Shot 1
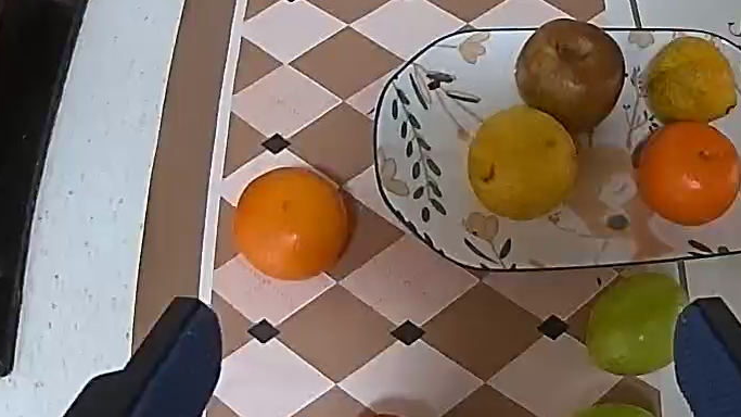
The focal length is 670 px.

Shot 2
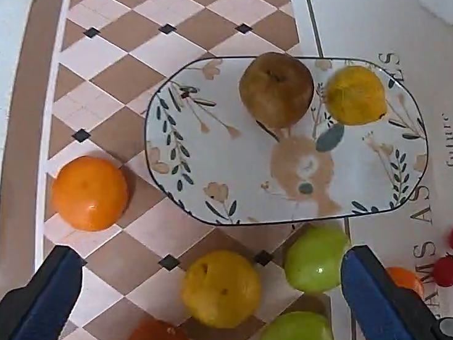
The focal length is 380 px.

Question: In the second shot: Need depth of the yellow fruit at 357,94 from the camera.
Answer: around 0.321 meters

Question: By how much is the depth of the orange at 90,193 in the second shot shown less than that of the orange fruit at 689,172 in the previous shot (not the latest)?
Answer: 0.066 meters

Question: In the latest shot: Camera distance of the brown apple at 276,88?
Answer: around 0.311 meters

